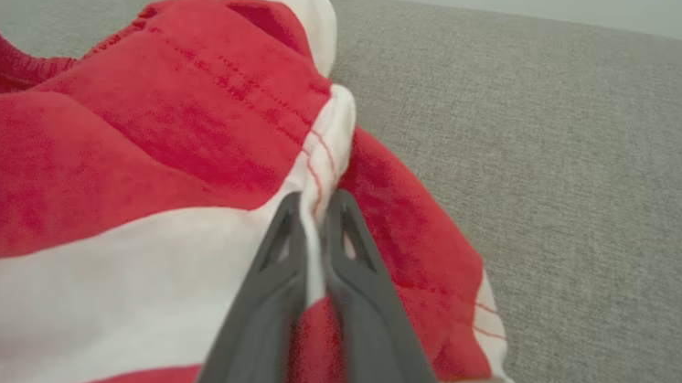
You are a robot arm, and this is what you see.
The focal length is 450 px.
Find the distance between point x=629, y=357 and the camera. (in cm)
Around 12 centimetres
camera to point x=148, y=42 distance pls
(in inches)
Around 6 inches
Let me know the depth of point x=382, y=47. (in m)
Around 0.25 metres
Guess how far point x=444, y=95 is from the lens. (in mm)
Around 209 millimetres
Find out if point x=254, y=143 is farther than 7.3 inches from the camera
No
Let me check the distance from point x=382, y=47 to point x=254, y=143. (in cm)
Around 14 centimetres
